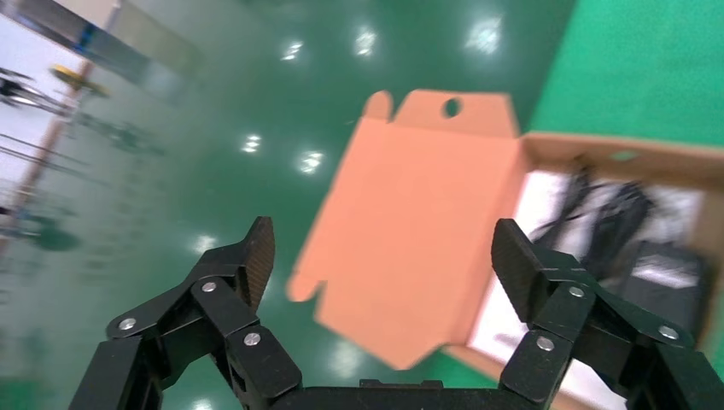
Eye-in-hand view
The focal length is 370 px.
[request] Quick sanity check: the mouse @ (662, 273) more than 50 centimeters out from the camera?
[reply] no
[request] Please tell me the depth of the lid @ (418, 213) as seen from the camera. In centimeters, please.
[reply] 45.6
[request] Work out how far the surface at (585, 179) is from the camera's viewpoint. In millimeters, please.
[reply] 371
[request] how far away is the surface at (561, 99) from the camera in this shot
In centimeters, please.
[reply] 41.2
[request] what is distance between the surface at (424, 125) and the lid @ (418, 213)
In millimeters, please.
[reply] 128
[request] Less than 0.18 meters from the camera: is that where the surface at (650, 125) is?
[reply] no
